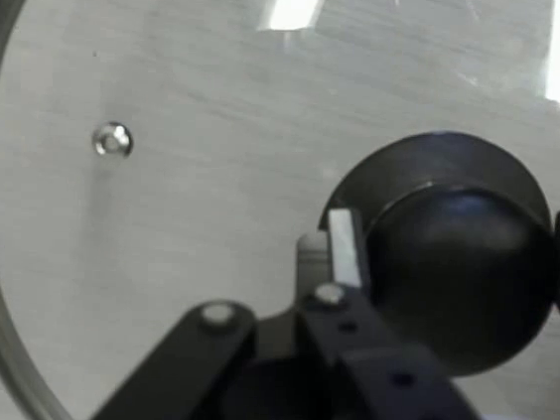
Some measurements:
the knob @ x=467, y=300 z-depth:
155 mm
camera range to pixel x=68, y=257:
350 mm
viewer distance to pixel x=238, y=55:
312 mm
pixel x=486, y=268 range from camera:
153 mm
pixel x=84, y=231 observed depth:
345 mm
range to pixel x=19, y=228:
345 mm
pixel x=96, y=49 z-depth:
313 mm
